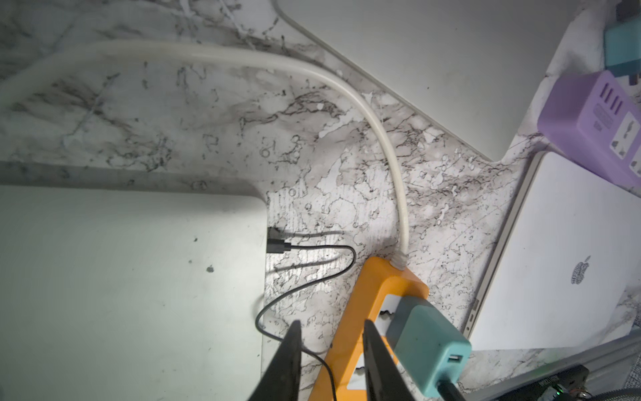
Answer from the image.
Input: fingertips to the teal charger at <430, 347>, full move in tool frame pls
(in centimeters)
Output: You'd move 6.6 cm to the right, 5.2 cm down and 2.6 cm forward.
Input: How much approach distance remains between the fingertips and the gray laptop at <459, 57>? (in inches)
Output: The gray laptop at <459, 57> is 4.9 in ahead.
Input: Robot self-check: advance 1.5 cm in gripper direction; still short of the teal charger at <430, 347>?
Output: yes
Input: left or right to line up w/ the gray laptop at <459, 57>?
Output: right
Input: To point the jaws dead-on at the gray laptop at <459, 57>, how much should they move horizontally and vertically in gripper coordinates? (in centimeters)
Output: The alignment correction needed for the gray laptop at <459, 57> in the tool frame is 9.4 cm to the right and 10.3 cm up.
